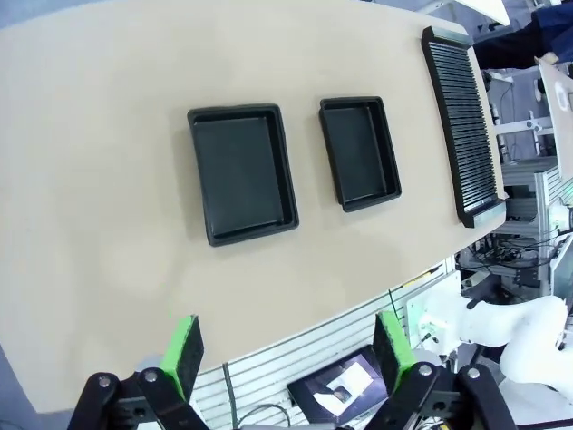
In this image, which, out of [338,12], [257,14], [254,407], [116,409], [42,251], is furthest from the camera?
[254,407]

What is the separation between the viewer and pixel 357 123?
0.568 m

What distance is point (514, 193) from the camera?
1.992 metres

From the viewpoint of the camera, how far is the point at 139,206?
415 mm

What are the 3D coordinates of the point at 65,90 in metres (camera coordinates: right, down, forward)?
(-0.309, -0.176, 0.359)

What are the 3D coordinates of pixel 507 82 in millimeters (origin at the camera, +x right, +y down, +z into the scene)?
(2165, -1314, 2498)

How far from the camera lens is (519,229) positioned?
1513mm

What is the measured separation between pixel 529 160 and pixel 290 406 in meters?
2.272

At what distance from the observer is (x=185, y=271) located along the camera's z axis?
0.446 meters

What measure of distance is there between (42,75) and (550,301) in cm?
107.8

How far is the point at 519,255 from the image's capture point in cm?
226.8

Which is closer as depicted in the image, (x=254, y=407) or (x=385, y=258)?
(x=385, y=258)

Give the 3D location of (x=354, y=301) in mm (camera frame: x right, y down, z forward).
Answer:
(126, 159, 579)

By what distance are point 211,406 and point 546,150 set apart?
3897 mm

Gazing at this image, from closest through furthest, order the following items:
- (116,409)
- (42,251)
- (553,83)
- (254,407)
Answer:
1. (116,409)
2. (42,251)
3. (254,407)
4. (553,83)

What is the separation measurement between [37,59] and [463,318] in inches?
40.67

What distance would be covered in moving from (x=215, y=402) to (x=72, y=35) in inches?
28.46

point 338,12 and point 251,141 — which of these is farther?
point 338,12

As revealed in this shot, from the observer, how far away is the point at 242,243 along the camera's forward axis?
19.00 inches

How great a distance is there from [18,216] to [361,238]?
0.557m

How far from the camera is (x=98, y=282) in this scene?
15.40 inches

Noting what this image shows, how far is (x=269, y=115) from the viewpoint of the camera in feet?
1.568

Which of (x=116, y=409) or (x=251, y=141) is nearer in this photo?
(x=116, y=409)
